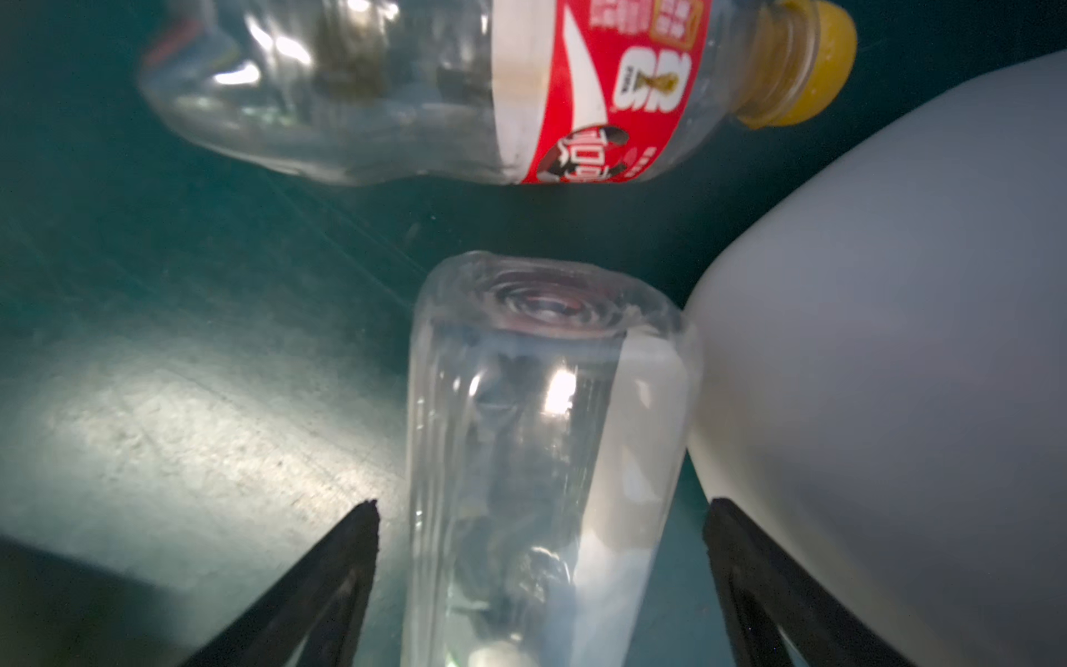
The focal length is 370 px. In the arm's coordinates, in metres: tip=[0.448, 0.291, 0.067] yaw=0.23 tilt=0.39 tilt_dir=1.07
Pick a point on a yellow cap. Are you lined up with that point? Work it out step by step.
Yellow cap: pixel (831, 68)
Going straight down, the gripper lands at: (497, 426)
Offset right in the picture ~ 0.077 m
Offset up in the picture ~ 0.105 m
Picture right, in the arm's axes = (cos(yaw), sin(yaw)) = (cos(0.23), sin(0.23)) = (0.974, 0.228)
Picture up, in the arm's axes = (-sin(yaw), cos(yaw)) = (-0.228, 0.974)
Move = offset right * picture right + offset up * picture up = 0.077 * (0.974, 0.228) + 0.105 * (-0.228, 0.974) = (0.051, 0.120) m
Goal = tip + move = (0.448, 0.291) + (0.051, 0.120) = (0.499, 0.411) m
Length of the move = sqrt(0.051**2 + 0.120**2) = 0.130 m
Lined up (within 0.02 m)? 0.130 >= 0.02, so no
